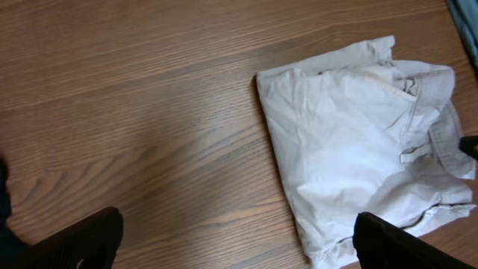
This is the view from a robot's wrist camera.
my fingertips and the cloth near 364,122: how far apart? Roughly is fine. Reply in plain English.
Straight-line range from the fingertips to the cloth near 364,122: 280 mm.
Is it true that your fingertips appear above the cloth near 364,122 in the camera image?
No.
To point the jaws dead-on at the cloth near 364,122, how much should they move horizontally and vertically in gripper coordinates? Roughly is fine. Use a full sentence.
The gripper should go 163 mm to the right and 53 mm down.
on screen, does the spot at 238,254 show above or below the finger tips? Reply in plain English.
In the frame, the spot at 238,254 is below the finger tips.
